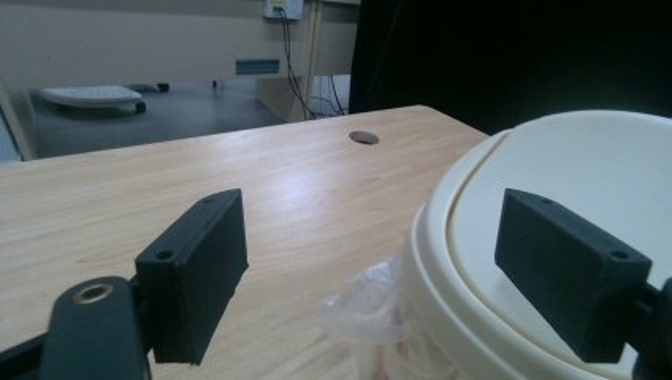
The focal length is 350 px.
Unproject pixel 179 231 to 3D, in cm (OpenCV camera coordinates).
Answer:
(-3.3, 0.9, 7.2)

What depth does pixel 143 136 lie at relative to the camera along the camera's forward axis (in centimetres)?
156.9

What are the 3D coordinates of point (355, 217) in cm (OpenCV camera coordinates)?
(2.1, 3.0, 37.5)

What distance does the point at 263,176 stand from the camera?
41.4 cm

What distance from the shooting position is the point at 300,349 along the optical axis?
0.24 metres

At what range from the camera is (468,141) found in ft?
1.98

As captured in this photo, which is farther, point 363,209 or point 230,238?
point 363,209

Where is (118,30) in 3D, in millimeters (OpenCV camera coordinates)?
(-754, -552, 1179)

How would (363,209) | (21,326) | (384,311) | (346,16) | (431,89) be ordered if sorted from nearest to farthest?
1. (384,311)
2. (21,326)
3. (363,209)
4. (431,89)
5. (346,16)

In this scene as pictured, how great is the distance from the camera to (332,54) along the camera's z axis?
1723 mm

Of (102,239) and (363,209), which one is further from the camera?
(363,209)

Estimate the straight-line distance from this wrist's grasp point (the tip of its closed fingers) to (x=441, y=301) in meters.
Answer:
0.04

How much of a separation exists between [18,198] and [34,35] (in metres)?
1.10

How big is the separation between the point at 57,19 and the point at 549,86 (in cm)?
160.7

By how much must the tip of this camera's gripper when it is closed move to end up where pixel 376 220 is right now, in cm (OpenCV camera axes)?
(3.4, 2.6, 26.2)

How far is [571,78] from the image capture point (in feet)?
3.57

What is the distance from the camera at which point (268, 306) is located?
10.46 inches

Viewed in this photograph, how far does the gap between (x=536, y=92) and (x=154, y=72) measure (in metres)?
1.40

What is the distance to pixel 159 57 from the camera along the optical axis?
4.255 feet

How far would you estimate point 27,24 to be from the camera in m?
1.04

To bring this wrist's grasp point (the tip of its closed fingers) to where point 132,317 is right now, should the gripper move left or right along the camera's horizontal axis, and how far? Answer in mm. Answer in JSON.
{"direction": "left", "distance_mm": 42}

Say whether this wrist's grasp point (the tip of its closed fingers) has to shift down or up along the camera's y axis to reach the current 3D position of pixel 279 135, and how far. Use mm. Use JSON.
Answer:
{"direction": "up", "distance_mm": 89}

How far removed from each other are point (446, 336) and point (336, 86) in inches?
80.82

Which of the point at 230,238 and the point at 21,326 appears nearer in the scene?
the point at 230,238

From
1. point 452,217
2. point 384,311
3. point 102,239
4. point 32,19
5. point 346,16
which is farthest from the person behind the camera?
point 346,16

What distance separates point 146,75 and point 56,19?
0.29m

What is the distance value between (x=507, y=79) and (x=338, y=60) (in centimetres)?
84.1
